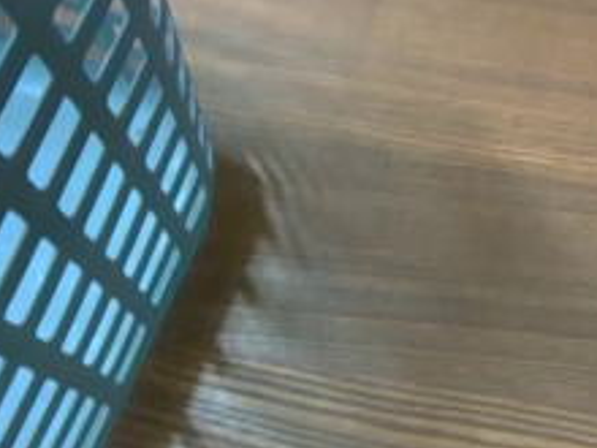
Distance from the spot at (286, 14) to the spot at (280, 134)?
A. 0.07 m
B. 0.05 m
A.
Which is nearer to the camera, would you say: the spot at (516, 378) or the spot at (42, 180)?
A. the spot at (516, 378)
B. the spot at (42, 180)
B.
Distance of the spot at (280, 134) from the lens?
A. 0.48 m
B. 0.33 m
A.
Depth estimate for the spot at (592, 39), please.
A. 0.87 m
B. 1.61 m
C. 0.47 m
C.
